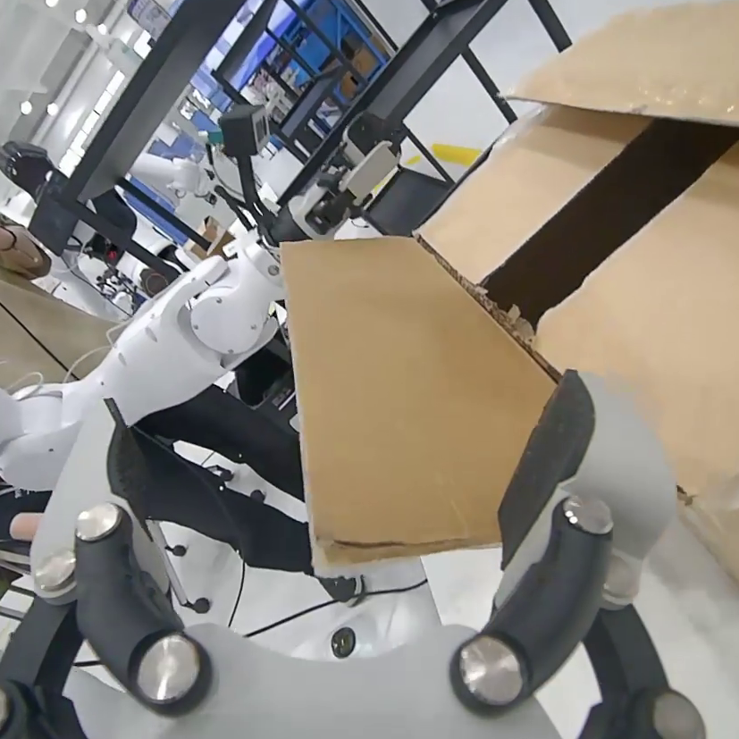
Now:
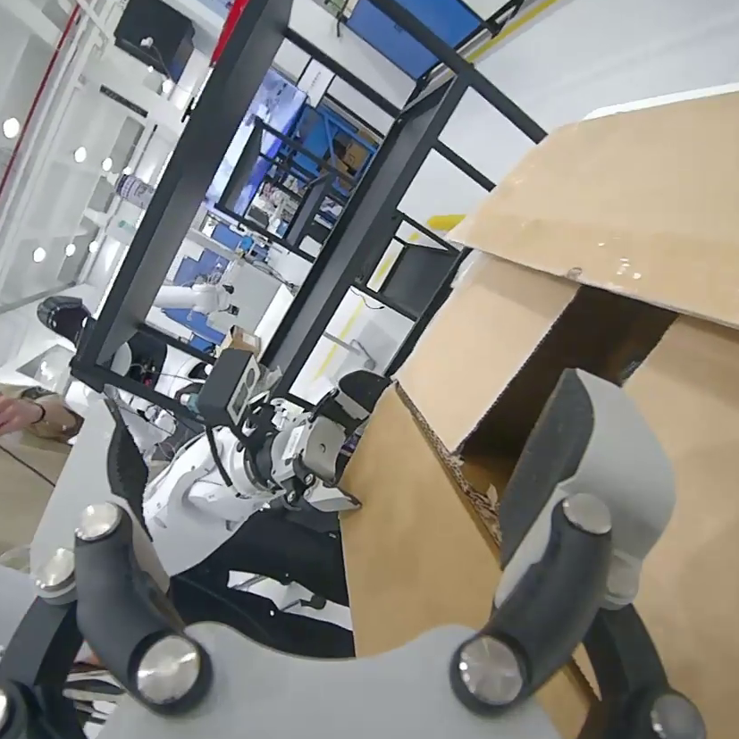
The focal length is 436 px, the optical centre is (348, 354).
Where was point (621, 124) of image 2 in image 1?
[695, 9]
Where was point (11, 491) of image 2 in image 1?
out of view
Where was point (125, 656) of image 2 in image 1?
on the gripper
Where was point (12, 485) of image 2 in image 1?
out of view
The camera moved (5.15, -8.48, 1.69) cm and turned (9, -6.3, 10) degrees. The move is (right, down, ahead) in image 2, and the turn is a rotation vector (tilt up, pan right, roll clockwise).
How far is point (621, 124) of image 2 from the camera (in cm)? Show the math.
In image 1: (695, 9)
Lens distortion: too large to triangulate
Depth by eye: about 24.4 cm
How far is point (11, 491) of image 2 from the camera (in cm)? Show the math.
In image 1: out of view, so can't triangulate
Depth by eye: about 80.3 cm
